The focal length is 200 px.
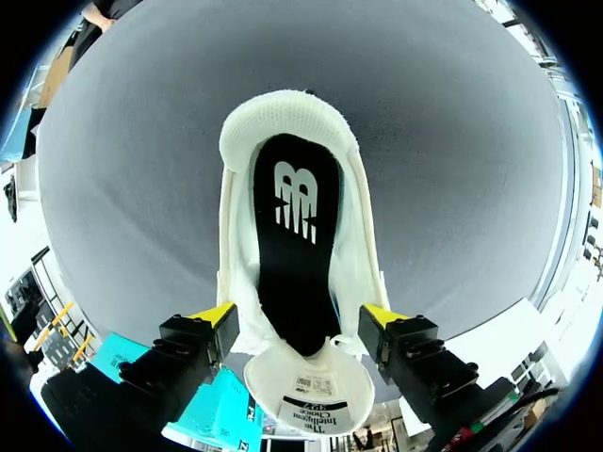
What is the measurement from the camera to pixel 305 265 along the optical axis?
0.153m

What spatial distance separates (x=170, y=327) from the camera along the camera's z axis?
63mm

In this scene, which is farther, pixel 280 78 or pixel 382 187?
pixel 382 187

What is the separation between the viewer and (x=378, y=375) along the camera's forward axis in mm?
292

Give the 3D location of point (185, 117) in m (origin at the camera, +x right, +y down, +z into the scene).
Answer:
(-0.111, -0.110, 0.146)

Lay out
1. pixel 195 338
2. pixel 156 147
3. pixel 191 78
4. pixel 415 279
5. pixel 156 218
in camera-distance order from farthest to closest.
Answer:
pixel 415 279 > pixel 156 218 > pixel 156 147 > pixel 191 78 > pixel 195 338

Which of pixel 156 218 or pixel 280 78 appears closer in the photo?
pixel 280 78

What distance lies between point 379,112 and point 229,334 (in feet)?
0.656

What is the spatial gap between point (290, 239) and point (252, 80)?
0.145 metres

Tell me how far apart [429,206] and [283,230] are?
15.2 cm

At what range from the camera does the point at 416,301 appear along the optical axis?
0.220 m

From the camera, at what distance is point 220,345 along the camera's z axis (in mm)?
75

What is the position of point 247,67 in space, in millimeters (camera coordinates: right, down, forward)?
(-47, -148, 130)

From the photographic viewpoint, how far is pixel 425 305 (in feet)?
0.733

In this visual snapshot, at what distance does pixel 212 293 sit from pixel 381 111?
0.266 metres

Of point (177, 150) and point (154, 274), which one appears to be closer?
point (177, 150)

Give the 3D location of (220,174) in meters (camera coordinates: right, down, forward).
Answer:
(-0.073, -0.052, 0.168)

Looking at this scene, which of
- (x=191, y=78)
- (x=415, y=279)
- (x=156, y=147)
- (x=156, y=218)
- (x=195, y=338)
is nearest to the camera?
(x=195, y=338)

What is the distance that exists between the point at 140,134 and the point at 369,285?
0.261 meters

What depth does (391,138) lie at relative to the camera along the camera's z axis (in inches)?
6.03

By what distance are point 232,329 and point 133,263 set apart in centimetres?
23.4

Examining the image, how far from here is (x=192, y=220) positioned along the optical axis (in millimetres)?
185

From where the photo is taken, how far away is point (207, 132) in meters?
0.153
